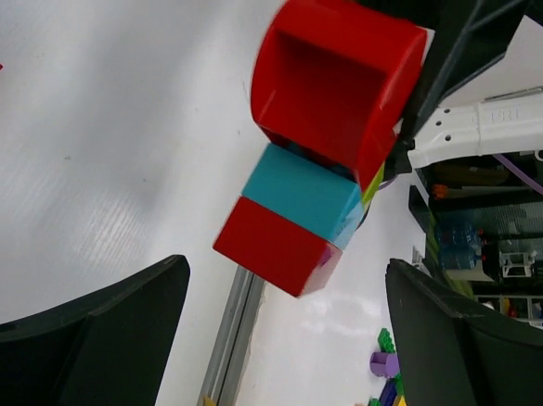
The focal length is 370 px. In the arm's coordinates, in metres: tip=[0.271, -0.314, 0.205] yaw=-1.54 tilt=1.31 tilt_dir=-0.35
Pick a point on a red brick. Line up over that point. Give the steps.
Red brick: at (274, 246)
Going straight down, the gripper lands at: (71, 284)
Gap right in the picture ≈ -0.035 m, ignoring height (the point only appears right of the landing spot because of the viewpoint)
Gap up in the picture ≈ 0.000 m
Picture right, in the arm's axes = (cos(yaw), sin(yaw)) = (cos(-1.54), sin(-1.54)) = (0.031, -1.000)
Picture up, in the arm's axes = (-sin(yaw), cos(yaw)) = (1.000, 0.031)
Move = gap right · picture right + gap up · picture up = -0.035 · (0.031, -1.000) + 0.000 · (1.000, 0.031) = (-0.001, 0.035) m
New position = tip + move = (0.271, -0.314) + (-0.001, 0.035) = (0.270, -0.279) m
Distance to move = √((-0.001)² + 0.035²) = 0.035 m
Already lined up (within 0.02 m)? 0.035 ≥ 0.02, so no
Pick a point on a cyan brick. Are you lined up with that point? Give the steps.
Cyan brick: at (302, 191)
Going straight down, the gripper lands at: (71, 284)
Gap right in the picture ≈ -0.035 m, ignoring height (the point only appears right of the landing spot because of the viewpoint)
Gap up in the picture ≈ 0.016 m
Picture right, in the arm's axes = (cos(yaw), sin(yaw)) = (cos(-1.54), sin(-1.54)) = (0.031, -1.000)
Picture up, in the arm's axes = (-sin(yaw), cos(yaw)) = (1.000, 0.031)
Move = gap right · picture right + gap up · picture up = -0.035 · (0.031, -1.000) + 0.016 · (1.000, 0.031) = (0.015, 0.035) m
New position = tip + move = (0.271, -0.314) + (0.015, 0.035) = (0.286, -0.279) m
Distance to move = √(0.015² + 0.035²) = 0.038 m
Lined up (within 0.02 m)? 0.038 ≥ 0.02, so no
